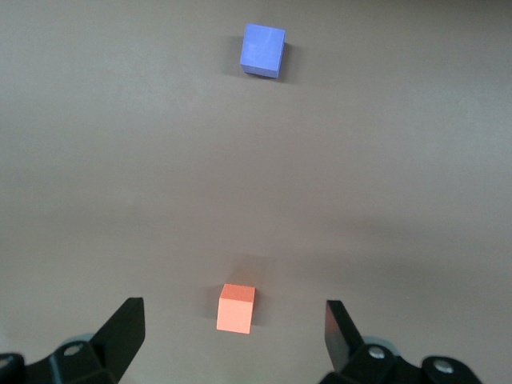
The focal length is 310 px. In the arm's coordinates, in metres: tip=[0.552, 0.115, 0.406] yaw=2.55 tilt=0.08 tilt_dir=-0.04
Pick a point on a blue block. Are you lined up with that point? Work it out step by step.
Blue block: pixel (264, 42)
Where the gripper would land: (264, 191)
Error right in the picture ≈ 0.002 m
Error up in the picture ≈ 0.237 m
Picture right, in the arm's axes = (cos(yaw), sin(yaw)) = (cos(2.55), sin(2.55)) = (-0.830, 0.558)
Picture up, in the arm's axes = (-sin(yaw), cos(yaw)) = (-0.558, -0.830)
Move = error right × picture right + error up × picture up = 0.002 × (-0.830, 0.558) + 0.237 × (-0.558, -0.830) = (-0.134, -0.196) m
Target = tip + move = (0.552, 0.115) + (-0.134, -0.196) = (0.418, -0.081) m
Distance to move = √((-0.134)² + (-0.196)²) = 0.237 m
Lined up (within 0.02 m)? 0.237 ≥ 0.02, so no
